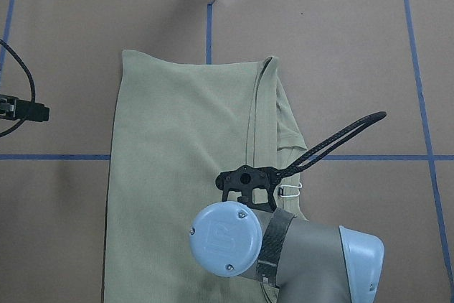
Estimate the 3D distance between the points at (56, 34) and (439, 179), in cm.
77.5
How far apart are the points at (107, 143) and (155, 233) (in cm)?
19.6
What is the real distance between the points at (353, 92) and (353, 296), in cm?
56.3
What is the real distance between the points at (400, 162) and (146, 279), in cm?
49.3
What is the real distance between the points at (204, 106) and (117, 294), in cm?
37.8
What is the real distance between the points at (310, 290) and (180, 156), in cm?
46.6
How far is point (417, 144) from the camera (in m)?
0.909
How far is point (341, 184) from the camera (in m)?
0.886
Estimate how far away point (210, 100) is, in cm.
92.7
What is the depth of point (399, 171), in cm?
89.2
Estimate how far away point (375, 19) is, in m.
1.015
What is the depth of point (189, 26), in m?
1.002
